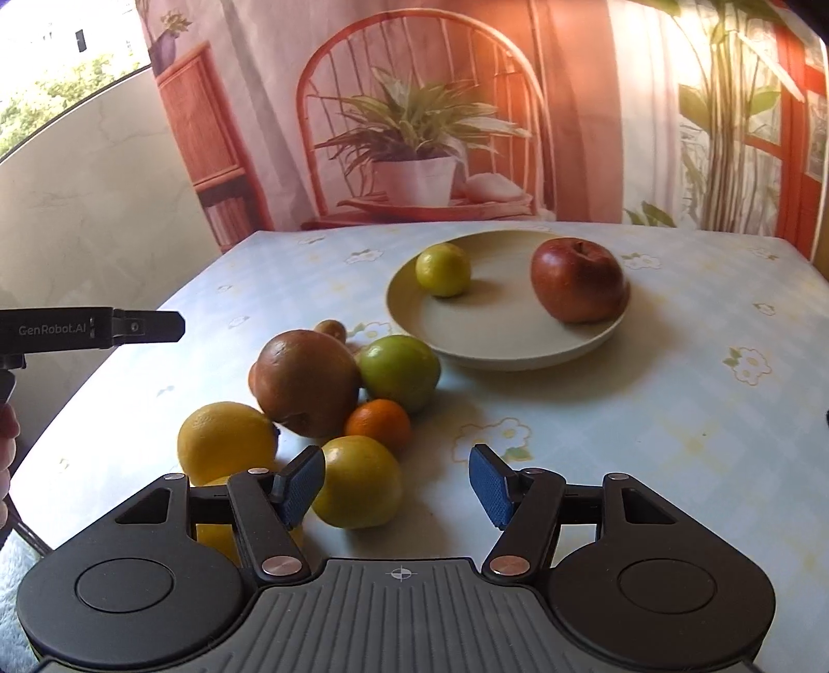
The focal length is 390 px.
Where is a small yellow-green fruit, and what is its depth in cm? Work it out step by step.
Pixel: (442, 269)
Edge pixels: (415, 275), (470, 266)
Span in the image = √((470 − 415)² + (275 − 266)²) = 56 px
Real span ≈ 4.7 cm
Depth = focal length × real span ÷ span in the image = 390 × 4.7 ÷ 56 = 32.7 cm
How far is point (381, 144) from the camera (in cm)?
54.8
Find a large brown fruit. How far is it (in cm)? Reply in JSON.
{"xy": [304, 382], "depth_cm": 20.7}
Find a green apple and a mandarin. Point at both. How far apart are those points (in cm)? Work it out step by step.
Green apple: pixel (398, 370), depth ≈ 21.7 cm
Mandarin: pixel (377, 423), depth ≈ 20.2 cm
Difference in the image plane ≈ 2.9 cm
Depth difference = 21.7 − 20.2 = 1.5 cm
Straight-line distance = √(difference in the image plane² + depth difference²) = √(2.9² + 1.5²) = 3.3 cm
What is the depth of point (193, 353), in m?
0.36
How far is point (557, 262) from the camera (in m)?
0.23
